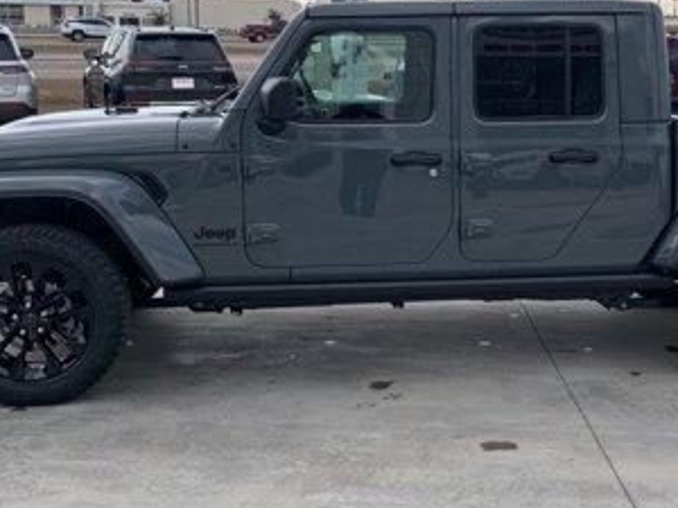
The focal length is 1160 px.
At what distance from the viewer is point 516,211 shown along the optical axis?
5.28 meters

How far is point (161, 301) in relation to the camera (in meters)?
5.50

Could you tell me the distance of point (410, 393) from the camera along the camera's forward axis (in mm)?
5496

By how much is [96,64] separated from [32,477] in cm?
1445

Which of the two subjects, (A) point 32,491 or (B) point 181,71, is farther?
(B) point 181,71

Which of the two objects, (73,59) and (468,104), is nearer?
(468,104)

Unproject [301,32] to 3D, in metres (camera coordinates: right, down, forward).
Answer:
(-0.17, -0.99, 5.19)

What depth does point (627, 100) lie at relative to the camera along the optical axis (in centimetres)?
524

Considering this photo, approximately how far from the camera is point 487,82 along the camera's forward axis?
5257mm

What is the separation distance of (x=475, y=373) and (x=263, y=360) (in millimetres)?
1123

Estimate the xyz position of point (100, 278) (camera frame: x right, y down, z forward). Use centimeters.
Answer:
(-104, 10, 526)

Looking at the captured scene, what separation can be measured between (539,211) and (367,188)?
2.62 feet

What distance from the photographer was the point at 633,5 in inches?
207

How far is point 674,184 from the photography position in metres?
5.27

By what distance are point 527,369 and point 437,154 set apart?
1.31 m

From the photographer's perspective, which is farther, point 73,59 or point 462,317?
point 73,59

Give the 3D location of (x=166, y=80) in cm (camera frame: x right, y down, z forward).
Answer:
(-224, -228, 1536)

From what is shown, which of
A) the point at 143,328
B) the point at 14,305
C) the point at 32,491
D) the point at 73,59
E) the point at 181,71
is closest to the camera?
the point at 32,491

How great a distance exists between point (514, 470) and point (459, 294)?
107 cm

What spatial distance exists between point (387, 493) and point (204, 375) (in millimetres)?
1761

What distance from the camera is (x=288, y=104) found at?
202 inches

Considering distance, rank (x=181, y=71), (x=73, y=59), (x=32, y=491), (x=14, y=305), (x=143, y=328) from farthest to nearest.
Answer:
1. (x=73, y=59)
2. (x=181, y=71)
3. (x=143, y=328)
4. (x=14, y=305)
5. (x=32, y=491)

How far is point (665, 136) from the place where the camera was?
17.2 ft
